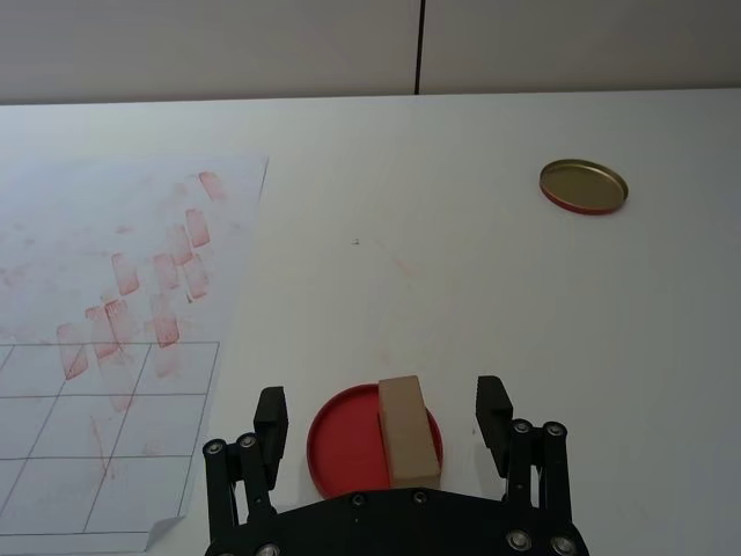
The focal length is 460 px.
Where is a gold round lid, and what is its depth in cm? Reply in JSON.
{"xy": [581, 187], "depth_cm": 34.9}
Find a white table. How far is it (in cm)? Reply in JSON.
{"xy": [382, 174], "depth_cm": 36.0}
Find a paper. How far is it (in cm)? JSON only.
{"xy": [105, 314], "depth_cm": 27.8}
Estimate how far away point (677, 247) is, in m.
0.314
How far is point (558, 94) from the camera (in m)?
0.434
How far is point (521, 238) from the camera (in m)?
0.321
